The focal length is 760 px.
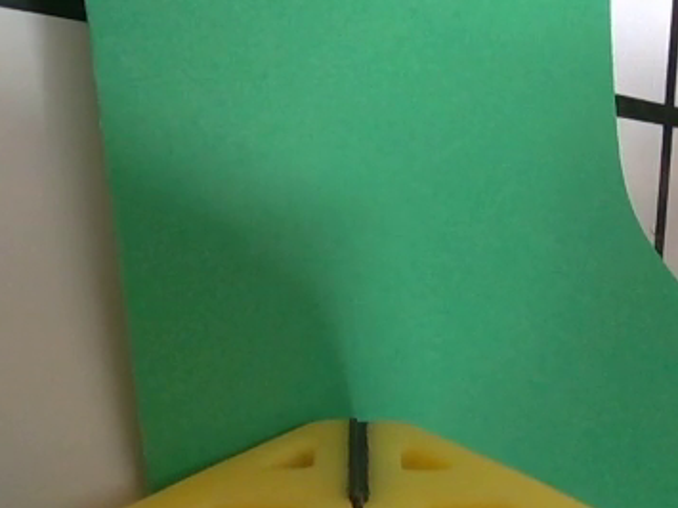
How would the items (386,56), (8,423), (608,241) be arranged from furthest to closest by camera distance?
(608,241) → (386,56) → (8,423)

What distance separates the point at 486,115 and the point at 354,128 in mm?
25

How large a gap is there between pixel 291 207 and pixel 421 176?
0.070 feet

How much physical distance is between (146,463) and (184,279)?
0.064 ft

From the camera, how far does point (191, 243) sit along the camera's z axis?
0.259 feet

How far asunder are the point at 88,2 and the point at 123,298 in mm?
29

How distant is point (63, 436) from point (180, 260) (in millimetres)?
20

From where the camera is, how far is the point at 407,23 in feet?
0.311

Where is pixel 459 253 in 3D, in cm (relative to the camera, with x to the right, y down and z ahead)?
(1.7, 0.0, 10.6)

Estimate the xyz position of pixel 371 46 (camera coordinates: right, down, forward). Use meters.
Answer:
(0.004, -0.026, 0.091)

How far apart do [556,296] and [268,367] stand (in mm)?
56

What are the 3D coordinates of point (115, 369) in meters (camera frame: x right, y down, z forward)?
(-0.023, 0.012, 0.078)

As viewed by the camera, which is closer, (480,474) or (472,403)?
(480,474)

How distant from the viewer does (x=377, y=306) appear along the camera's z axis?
97mm

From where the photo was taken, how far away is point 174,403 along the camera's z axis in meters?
0.081

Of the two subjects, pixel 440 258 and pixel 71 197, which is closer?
pixel 71 197

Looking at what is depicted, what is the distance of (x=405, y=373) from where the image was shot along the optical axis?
10.2 centimetres

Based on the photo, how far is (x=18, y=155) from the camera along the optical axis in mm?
69

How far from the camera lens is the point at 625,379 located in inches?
5.41

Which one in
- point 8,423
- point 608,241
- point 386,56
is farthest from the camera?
point 608,241

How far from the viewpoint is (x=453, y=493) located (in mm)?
75

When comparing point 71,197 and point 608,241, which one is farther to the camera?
point 608,241

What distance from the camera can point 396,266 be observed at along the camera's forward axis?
0.098 metres
